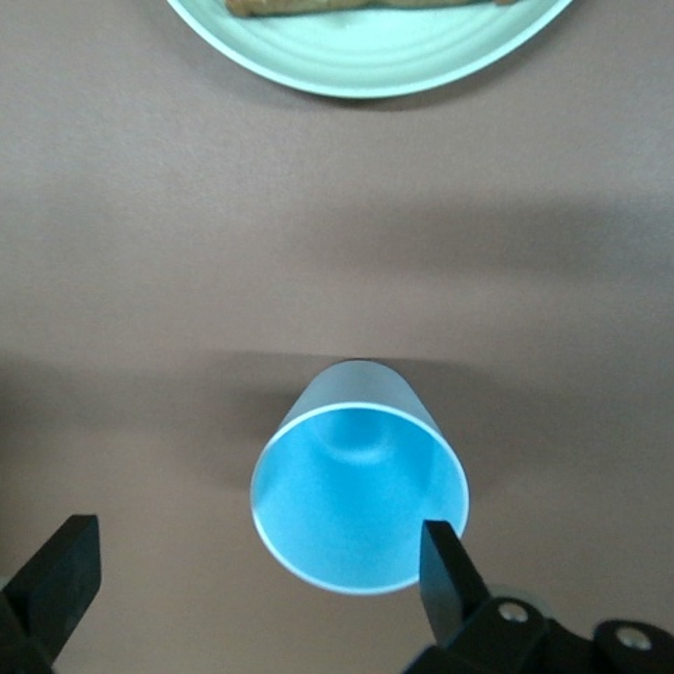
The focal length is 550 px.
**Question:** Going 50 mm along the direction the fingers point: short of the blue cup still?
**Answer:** Yes.

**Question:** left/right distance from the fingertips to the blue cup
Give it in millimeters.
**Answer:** Right 42 mm.

